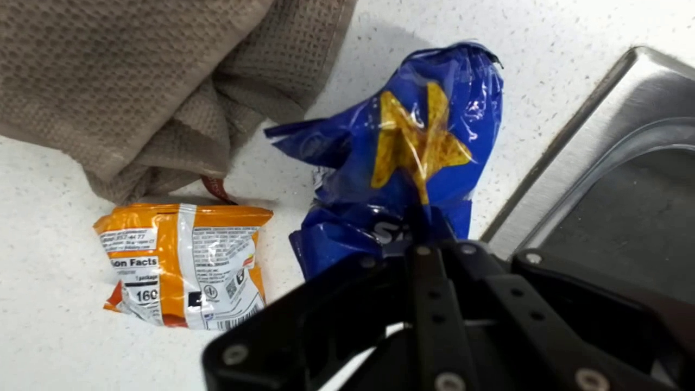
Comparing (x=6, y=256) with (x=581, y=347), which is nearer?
(x=581, y=347)

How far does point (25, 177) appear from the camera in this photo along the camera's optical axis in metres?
0.27

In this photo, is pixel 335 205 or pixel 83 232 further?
pixel 83 232

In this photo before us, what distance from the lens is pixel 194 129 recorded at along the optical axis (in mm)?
221

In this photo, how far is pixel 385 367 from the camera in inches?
3.34

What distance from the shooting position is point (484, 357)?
0.286 feet

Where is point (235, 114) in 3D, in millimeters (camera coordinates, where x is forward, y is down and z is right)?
(239, -48, -69)

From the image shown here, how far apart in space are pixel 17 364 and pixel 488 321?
18.30 inches

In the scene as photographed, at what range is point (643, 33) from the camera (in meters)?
0.23

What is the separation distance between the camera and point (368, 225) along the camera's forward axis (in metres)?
0.16

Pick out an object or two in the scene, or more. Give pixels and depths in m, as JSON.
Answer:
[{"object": "orange packet", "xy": [182, 266], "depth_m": 0.259}]

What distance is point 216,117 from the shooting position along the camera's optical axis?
0.703ft

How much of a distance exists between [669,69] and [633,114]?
30 mm

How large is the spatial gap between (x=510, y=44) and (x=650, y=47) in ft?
0.28

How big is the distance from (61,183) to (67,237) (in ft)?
0.16

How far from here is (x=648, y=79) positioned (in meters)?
0.24

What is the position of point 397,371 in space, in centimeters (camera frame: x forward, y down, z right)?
(8.3, 3.7, 1.0)

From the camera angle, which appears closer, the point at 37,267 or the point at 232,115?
the point at 232,115
